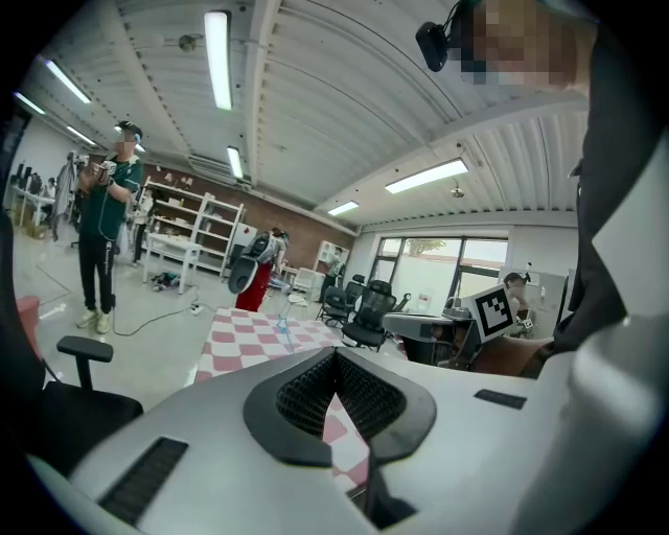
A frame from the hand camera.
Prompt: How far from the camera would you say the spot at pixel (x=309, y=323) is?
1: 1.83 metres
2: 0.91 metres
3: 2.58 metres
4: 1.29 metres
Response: 2: 0.91 metres

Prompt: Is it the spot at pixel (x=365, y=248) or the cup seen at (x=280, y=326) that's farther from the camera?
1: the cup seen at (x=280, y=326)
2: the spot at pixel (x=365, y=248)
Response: 2: the spot at pixel (x=365, y=248)

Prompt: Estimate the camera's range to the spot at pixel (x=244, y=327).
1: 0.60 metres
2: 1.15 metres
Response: 1: 0.60 metres

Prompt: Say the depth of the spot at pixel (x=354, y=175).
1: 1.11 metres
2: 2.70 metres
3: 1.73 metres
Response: 2: 2.70 metres

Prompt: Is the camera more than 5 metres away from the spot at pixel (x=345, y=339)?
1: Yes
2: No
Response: 2: No

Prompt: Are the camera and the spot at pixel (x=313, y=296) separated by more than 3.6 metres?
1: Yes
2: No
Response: 1: Yes

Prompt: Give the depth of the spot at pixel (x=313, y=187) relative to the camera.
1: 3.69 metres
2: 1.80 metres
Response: 1: 3.69 metres

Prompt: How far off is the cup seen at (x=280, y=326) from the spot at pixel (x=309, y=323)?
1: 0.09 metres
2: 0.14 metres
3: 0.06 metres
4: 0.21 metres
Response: 4: 0.21 metres

